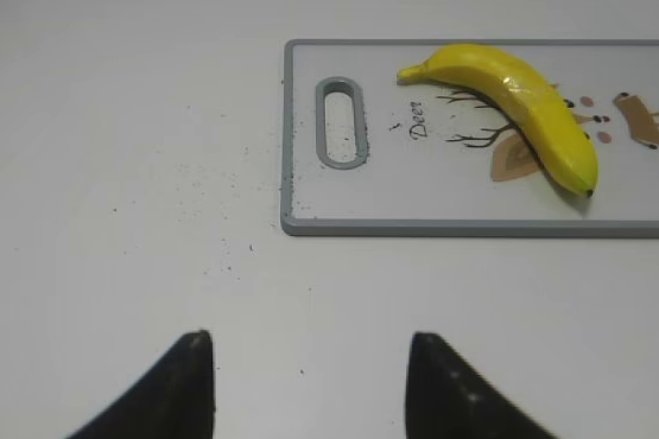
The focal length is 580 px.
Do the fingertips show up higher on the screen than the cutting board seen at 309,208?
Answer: No
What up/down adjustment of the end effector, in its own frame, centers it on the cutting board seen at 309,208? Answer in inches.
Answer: Down 2.7in
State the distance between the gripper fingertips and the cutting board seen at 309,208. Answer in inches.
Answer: About 12.3in
